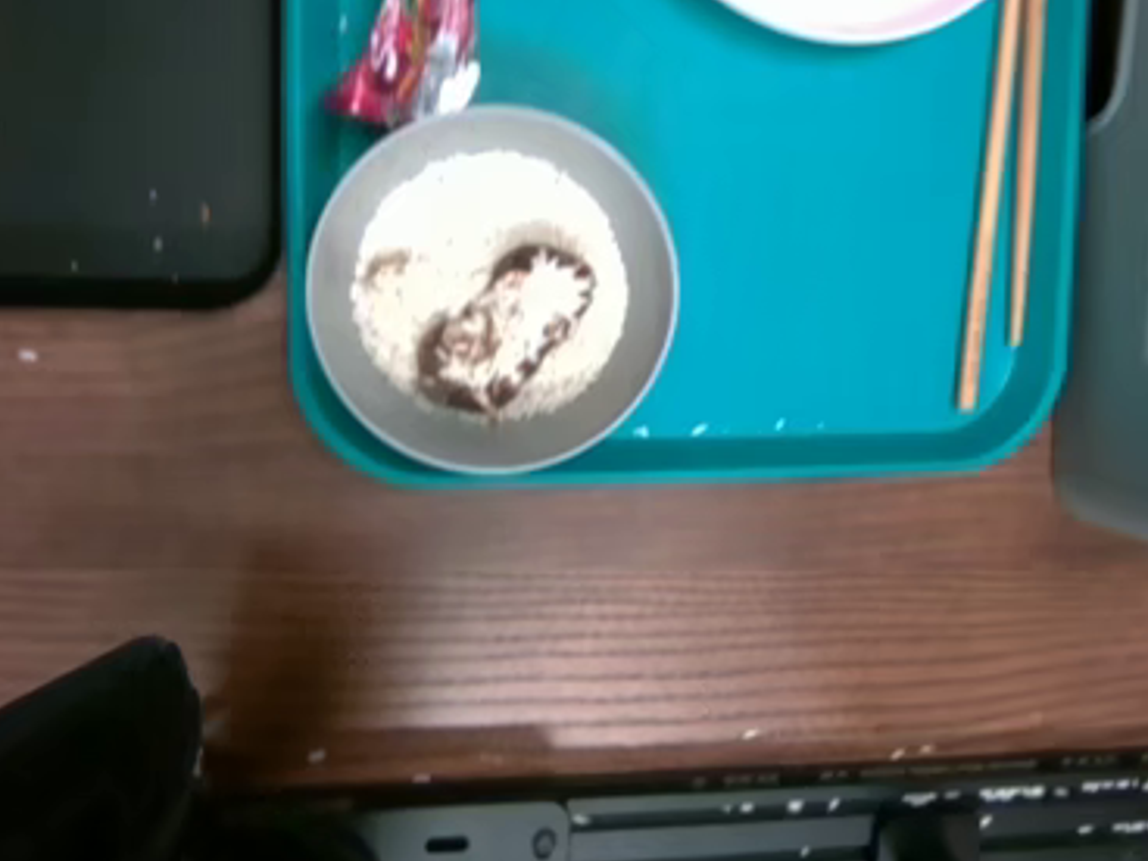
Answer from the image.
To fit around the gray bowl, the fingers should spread 0.121 metres.
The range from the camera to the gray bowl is 0.343 metres.
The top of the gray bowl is 0.044 metres above the tabletop.
